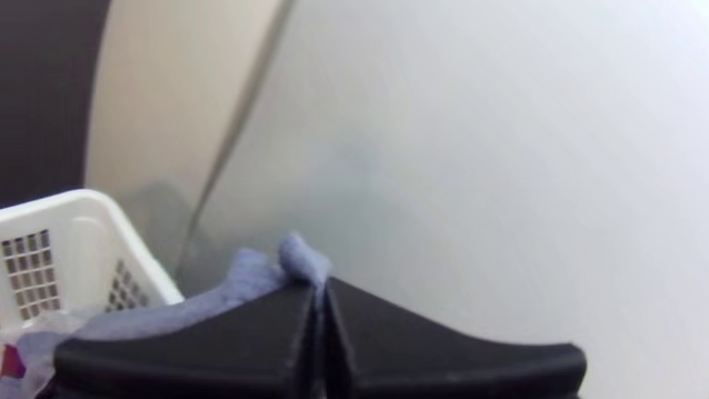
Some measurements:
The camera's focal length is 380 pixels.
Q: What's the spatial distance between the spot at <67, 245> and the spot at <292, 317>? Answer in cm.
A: about 55.1 cm
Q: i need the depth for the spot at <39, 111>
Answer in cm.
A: about 73.8 cm
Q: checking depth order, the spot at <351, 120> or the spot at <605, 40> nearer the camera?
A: the spot at <605, 40>
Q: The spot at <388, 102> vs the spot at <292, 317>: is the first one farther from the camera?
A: yes
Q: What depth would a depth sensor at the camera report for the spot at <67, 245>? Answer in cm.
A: about 44.1 cm
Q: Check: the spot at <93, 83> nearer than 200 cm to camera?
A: yes
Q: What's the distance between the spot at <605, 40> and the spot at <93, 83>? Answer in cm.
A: about 111.4 cm
